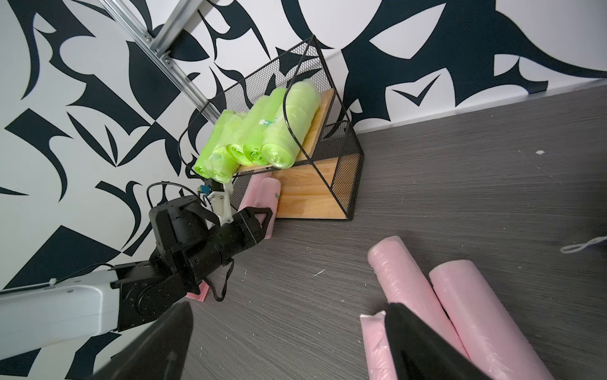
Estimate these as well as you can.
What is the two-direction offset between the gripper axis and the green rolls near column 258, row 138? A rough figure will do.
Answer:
5cm left, 1cm up
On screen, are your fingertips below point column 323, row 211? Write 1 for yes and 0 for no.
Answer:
1
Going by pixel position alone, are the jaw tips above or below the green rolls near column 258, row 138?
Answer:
below
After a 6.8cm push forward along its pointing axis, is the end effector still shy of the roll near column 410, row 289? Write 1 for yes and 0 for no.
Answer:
1
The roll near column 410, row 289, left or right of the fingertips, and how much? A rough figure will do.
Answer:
14cm right
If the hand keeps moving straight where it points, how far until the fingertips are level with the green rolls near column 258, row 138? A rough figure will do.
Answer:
26cm
